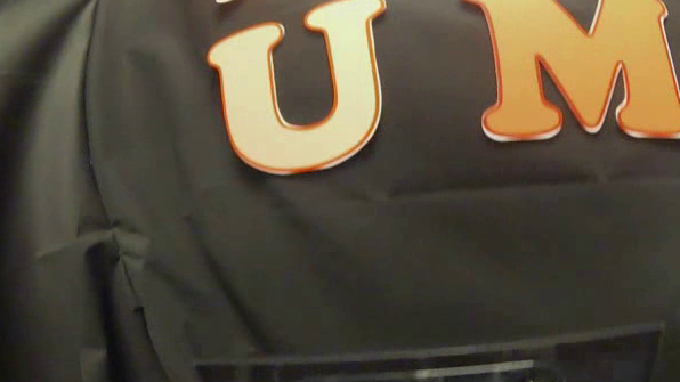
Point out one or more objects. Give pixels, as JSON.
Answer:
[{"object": "dark washing machine lid", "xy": [428, 370]}]

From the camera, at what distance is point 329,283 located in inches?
25.03

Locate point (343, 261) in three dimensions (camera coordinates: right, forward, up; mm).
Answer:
(6, 622, -136)

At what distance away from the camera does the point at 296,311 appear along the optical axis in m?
0.665

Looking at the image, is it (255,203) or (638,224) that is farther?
(255,203)

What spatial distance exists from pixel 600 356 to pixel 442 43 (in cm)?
53.2

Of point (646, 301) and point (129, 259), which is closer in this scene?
point (646, 301)

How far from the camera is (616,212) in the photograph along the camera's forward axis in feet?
1.557

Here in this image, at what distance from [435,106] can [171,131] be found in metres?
0.507

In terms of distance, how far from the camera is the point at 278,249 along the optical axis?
65.9cm

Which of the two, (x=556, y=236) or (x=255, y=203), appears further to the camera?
(x=255, y=203)

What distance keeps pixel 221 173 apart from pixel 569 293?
0.662 m

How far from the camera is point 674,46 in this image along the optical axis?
40.8 centimetres

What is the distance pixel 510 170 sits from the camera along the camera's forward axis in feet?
1.718

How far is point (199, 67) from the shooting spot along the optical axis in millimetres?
683

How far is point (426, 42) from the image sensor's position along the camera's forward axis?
544 millimetres

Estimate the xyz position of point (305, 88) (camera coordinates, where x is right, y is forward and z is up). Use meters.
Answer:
(-0.063, 0.612, 0.200)

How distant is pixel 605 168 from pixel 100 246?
879 mm
